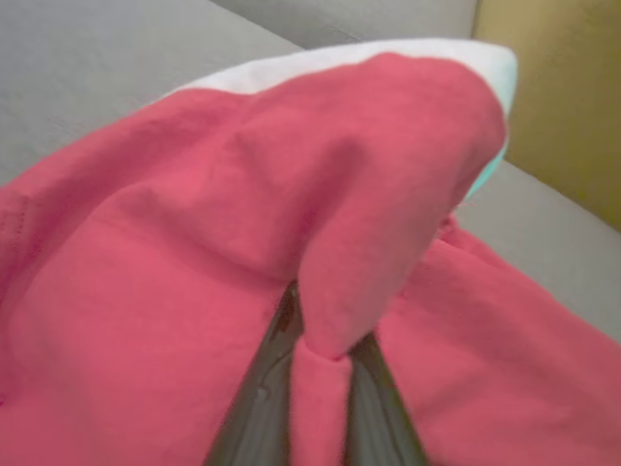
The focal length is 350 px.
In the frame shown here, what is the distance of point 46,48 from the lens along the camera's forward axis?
22.6 cm

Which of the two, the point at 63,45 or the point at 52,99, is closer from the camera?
the point at 52,99

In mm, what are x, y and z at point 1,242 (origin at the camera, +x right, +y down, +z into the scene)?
(-100, 3, 110)

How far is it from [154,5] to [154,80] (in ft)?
0.355

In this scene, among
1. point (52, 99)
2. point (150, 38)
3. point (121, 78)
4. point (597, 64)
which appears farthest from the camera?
point (597, 64)

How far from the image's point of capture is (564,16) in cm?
34.6

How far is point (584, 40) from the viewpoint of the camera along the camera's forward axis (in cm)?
33.6

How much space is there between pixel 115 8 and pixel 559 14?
414 millimetres

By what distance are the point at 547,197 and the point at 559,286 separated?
13.4cm

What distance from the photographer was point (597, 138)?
38.1 cm

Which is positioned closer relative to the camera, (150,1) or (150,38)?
(150,38)

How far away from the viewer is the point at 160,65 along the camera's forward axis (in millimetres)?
251

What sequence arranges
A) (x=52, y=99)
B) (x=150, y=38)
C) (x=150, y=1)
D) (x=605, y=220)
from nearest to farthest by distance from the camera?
(x=52, y=99), (x=150, y=38), (x=150, y=1), (x=605, y=220)

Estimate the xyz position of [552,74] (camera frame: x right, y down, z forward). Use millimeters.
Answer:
(256, -168, 367)

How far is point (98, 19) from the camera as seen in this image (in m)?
0.260

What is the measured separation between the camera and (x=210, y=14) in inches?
12.71

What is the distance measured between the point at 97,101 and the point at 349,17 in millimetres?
380

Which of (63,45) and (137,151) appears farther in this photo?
(63,45)

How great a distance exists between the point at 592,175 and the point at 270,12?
1.483 ft

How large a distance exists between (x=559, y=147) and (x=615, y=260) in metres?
0.143

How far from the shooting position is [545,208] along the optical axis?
34.6 centimetres

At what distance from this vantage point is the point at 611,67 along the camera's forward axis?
13.19 inches

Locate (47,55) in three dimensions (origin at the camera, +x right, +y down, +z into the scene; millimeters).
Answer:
(-167, -112, 222)
